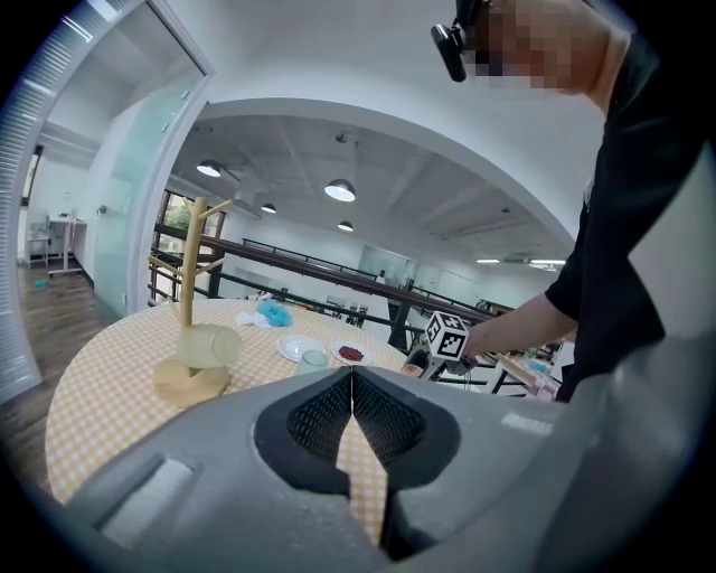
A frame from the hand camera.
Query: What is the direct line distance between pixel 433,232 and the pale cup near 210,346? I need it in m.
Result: My estimate is 7.019 m.
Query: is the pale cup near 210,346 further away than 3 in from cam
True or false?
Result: true
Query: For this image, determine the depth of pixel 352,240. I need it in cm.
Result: The depth is 638.3 cm.
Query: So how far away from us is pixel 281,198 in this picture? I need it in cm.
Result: Roughly 575.4 cm.
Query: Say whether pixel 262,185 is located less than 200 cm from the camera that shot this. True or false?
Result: false
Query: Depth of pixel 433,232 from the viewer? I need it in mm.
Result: Roughly 6033 mm.
